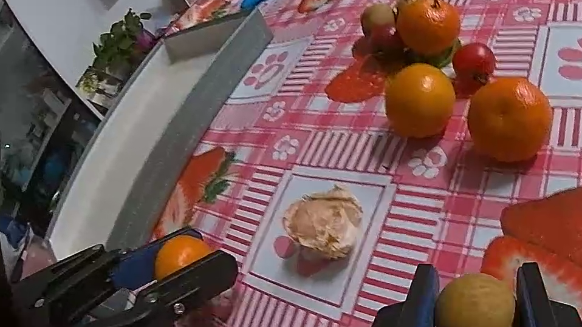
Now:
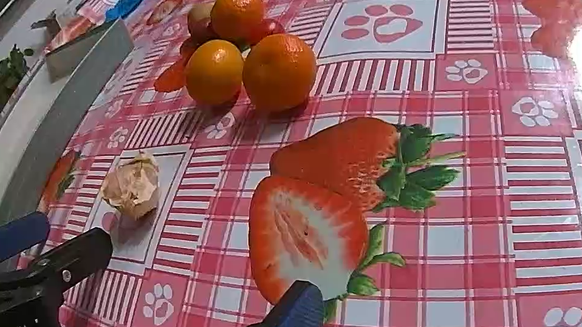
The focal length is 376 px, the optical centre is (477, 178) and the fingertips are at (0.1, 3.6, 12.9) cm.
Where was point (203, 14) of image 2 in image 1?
[384, 18]
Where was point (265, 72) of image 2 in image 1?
[502, 123]
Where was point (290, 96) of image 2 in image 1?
[525, 151]
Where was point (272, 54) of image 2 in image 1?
[508, 103]
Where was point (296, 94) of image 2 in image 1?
[531, 149]
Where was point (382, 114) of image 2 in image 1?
out of view
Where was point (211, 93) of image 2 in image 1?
[419, 125]
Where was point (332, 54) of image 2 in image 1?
[554, 95]
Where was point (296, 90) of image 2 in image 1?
[532, 145]
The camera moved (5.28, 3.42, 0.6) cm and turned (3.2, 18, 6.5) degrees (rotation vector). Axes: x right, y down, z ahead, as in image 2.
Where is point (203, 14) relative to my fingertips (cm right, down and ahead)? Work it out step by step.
Same point in image 1: (384, 18)
Lens distortion: too large to triangulate
Estimated depth ≈ 19.4 cm
Right of the camera ≈ -19.4 cm
Down from the camera ≈ -11.6 cm
Offset = (right, down, depth) - fingertips = (-19.4, -11.6, 19.4) - (0.1, 3.6, 12.9) = (-19.5, -15.2, 6.5) cm
Between the fingers? no
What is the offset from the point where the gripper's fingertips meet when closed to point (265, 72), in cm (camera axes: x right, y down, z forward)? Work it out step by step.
Same point in image 1: (502, 123)
Lens distortion: too large to triangulate
Estimated depth ≈ 13.8 cm
Right of the camera ≈ -9.1 cm
Down from the camera ≈ -4.5 cm
Offset = (right, down, depth) - fingertips = (-9.1, -4.5, 13.8) - (0.1, 3.6, 12.9) = (-9.2, -8.1, 0.9) cm
Between the fingers? no
